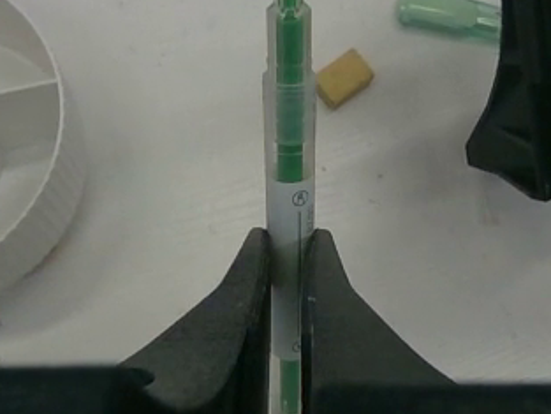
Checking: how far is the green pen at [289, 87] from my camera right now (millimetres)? 117
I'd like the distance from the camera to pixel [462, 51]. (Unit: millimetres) 423
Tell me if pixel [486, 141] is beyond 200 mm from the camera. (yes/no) yes
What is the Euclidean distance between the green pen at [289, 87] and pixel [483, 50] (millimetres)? 343
